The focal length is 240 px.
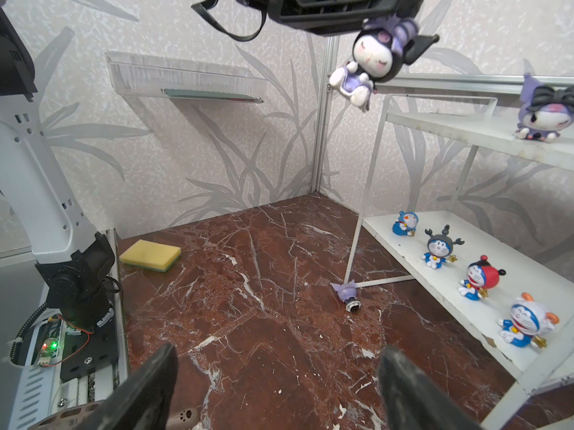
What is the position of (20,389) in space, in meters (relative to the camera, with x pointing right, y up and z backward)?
(-0.370, -0.227, -0.315)

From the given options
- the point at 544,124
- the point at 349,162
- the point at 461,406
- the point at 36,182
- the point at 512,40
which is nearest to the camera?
the point at 544,124

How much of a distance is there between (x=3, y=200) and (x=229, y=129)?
0.560 meters

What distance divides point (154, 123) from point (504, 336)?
0.769 m

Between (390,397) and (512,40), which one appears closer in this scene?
(390,397)

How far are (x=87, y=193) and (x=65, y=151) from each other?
10.3cm

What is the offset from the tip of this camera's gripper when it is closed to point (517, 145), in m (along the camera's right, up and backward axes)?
(0.206, 0.108, -0.129)

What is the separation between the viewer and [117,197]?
2.117ft

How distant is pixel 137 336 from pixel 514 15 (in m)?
0.890

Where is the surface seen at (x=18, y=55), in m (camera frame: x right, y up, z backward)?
(-0.297, 0.166, -0.253)

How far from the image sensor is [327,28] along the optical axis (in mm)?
196

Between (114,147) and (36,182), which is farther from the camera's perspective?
(114,147)

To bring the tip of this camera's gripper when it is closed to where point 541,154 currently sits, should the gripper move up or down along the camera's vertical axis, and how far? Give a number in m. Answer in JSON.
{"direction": "up", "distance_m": 0.097}

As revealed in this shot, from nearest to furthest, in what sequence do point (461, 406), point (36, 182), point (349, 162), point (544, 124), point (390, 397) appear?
point (390, 397), point (544, 124), point (36, 182), point (461, 406), point (349, 162)

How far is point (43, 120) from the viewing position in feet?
1.667

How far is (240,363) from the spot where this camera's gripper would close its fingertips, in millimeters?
336

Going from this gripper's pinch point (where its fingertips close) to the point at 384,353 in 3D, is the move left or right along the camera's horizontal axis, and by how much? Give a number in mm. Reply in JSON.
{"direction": "right", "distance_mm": 42}

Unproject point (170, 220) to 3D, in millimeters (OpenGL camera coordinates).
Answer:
(-371, -18, -752)

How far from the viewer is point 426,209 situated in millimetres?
705

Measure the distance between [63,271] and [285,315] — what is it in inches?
14.07

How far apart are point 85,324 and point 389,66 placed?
0.521 metres

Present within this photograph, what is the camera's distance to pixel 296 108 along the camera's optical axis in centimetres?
86.1

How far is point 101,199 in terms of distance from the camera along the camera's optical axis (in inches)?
24.57

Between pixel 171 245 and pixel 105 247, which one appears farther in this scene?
pixel 171 245

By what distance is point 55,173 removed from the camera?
30.3 cm

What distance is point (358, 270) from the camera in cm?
59.1

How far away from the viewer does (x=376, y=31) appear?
0.516 feet
